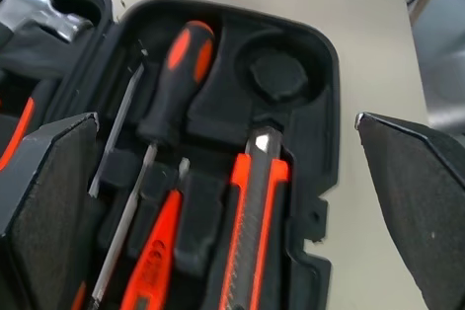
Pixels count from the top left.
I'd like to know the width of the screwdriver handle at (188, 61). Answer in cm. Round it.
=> 2cm.
